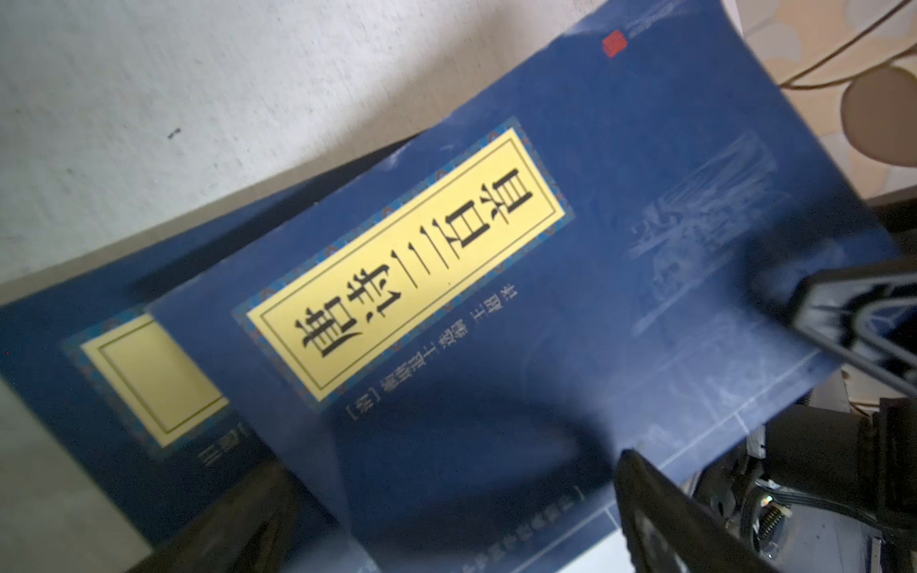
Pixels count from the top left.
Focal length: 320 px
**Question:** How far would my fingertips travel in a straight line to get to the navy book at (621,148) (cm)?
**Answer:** ~10.8 centimeters

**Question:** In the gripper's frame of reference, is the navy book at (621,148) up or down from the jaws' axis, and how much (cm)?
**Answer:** up by 7.8 centimeters

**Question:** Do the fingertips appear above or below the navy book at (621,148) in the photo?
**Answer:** below

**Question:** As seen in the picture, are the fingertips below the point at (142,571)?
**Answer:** no

